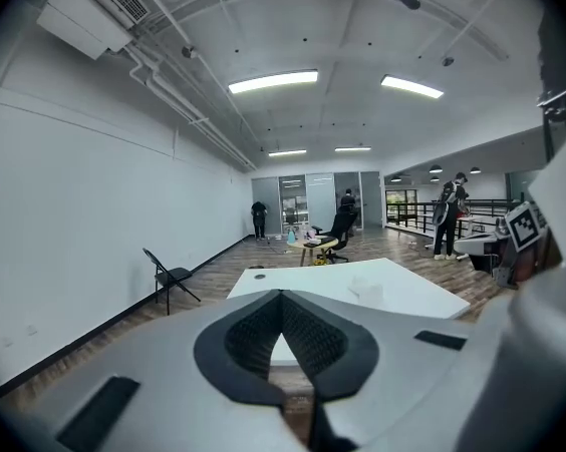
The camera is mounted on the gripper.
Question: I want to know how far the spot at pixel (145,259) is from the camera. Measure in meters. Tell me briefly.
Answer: Maybe 1.61 meters.

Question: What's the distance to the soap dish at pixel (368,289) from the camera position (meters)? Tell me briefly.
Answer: I'd say 0.49 meters.

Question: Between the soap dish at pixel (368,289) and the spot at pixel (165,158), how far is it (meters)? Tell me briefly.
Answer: Close to 2.99 meters.

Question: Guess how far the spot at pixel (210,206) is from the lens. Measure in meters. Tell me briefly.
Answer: Looks like 3.35 meters.

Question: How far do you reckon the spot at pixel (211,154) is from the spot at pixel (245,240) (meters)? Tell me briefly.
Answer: I'd say 3.16 meters.

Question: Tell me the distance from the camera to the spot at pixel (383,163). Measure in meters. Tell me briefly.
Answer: It's about 4.96 meters away.

